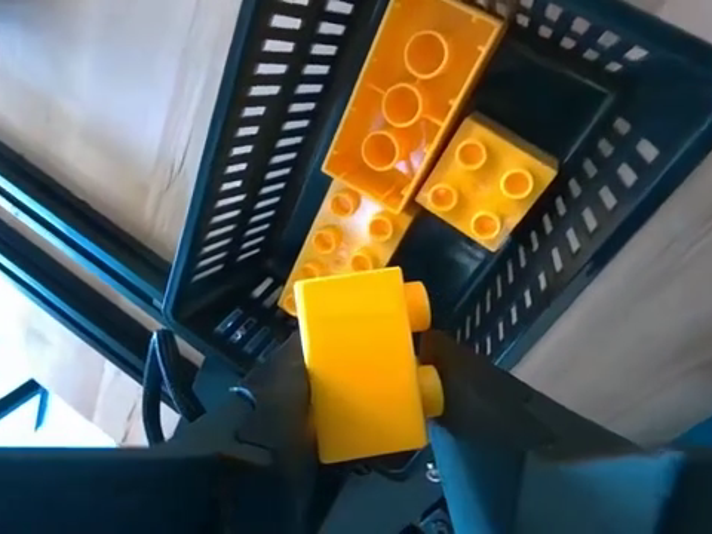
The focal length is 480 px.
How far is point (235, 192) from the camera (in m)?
0.170
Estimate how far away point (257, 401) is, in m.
0.071
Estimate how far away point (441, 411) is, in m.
0.086
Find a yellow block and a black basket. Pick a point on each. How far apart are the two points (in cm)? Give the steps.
Yellow block: at (359, 364), depth ≈ 8.5 cm
Black basket: at (597, 193), depth ≈ 12.6 cm
Offset across the image ≈ 7.5 cm
Depth offset = 12.6 − 8.5 = 4.1 cm
Straight-line distance = √(offset across the image² + depth offset²) = √(7.5² + 4.1²) = 8.5 cm
